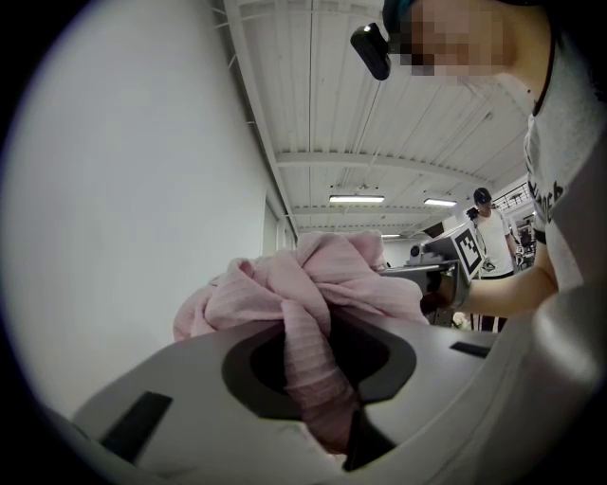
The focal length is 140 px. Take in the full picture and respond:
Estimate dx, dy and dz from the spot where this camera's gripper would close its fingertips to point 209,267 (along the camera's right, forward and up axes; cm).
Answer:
(-68.4, 74.5, -11.1)

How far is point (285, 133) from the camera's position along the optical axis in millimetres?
1532

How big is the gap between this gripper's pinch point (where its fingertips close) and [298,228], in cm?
390.8

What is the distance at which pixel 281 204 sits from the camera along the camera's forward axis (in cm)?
289.8

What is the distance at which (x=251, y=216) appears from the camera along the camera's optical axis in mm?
1567

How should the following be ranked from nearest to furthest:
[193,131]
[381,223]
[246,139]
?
[193,131] < [246,139] < [381,223]

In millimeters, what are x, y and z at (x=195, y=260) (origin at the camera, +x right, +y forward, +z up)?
(-683, 736, -101)

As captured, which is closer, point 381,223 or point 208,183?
point 208,183

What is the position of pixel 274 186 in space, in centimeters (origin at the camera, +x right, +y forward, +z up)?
(-60.5, 243.3, 103.9)

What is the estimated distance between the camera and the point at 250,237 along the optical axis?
5.008 feet

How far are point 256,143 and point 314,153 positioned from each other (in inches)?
32.22

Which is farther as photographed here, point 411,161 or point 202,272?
point 411,161

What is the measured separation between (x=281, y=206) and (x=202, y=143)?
2.17m

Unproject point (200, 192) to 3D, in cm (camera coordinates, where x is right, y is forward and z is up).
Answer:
(-71.2, 78.6, 33.8)

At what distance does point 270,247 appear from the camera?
271.0 centimetres

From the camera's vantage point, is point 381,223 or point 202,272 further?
point 381,223

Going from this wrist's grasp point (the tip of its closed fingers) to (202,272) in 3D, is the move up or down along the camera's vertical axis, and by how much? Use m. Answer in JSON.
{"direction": "down", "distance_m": 0.132}

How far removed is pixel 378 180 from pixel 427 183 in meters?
1.21

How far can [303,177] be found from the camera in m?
2.40

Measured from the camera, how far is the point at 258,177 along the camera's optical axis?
1.74 m

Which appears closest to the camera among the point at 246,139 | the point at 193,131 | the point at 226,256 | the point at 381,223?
the point at 193,131

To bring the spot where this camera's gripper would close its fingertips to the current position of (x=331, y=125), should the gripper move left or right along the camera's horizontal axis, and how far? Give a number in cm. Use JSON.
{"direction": "right", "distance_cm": 28.0}

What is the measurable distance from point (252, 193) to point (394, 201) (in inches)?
127.48

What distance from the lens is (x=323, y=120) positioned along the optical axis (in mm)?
1391

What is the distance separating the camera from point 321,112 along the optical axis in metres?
1.27

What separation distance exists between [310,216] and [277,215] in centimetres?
88.3

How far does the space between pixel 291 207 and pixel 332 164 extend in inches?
65.64
